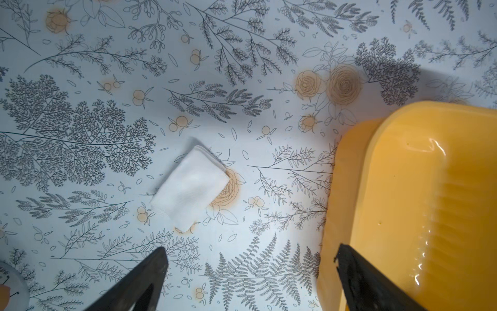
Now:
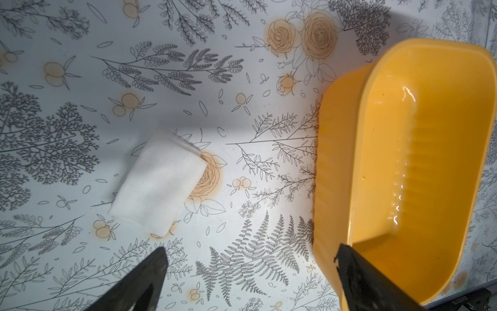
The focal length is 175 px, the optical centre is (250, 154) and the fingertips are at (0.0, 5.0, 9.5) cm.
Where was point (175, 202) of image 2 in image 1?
[199, 206]
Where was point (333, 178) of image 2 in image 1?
[339, 213]
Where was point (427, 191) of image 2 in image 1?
[458, 255]
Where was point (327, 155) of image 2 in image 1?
[337, 191]
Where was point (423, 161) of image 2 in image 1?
[453, 220]
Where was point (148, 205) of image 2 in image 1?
[178, 203]
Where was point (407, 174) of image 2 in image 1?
[434, 230]
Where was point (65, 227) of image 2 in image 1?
[119, 206]
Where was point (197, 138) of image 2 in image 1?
[225, 156]
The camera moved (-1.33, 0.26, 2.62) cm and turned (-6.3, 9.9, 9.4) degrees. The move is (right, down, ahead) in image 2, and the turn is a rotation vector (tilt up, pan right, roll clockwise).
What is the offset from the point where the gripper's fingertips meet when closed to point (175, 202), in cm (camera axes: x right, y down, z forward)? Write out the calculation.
Same point in image 1: (199, 206)
Lens distortion: small
With the camera's turn undone = (199, 206) rotated by (6.3, -9.9, -9.4) degrees = (175, 199)
Parallax in y = 199 - 202 = -3 px, too small to triangulate
Depth ≈ 15.5 cm
Right of the camera ≈ -6.7 cm
Down from the camera ≈ 4.0 cm
From the fingertips = (right, down, depth) - fingertips = (-6.7, 4.0, 15.5) - (0.0, 5.0, 9.5) = (-6.7, -1.0, 6.0) cm
Is that point where the fingertips would close? no
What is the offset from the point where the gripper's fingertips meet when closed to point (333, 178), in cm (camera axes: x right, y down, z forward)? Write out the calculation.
Same point in image 1: (339, 213)
Lens distortion: small
With the camera's turn undone = (339, 213) rotated by (6.3, -9.9, -9.4) degrees = (308, 178)
Parallax in x = 308 - 333 = -25 px
Pixels from centre = 308 - 250 = 58 px
Depth = (focal length · move right - pixels from centre · move ahead) / parallax = (175 · (-1.33) - 58 · 2.62) / (-25) = (-232.75 - 151.96) / (-25) = -384.71 / (-25) = 15.4 cm
Right of the camera = (x - centre x) · depth / focal length = (333 - 250) · 15.4 / 175 = 7.3 cm
Down from the camera = (y - centre y) · depth / focal length = (178 - 154) · 15.4 / 175 = 2.1 cm
From the fingertips = (right, down, depth) - fingertips = (7.3, 2.1, 15.4) - (0.0, 5.0, 9.5) = (7.3, -2.9, 5.9) cm
Is that point where the fingertips would close? no
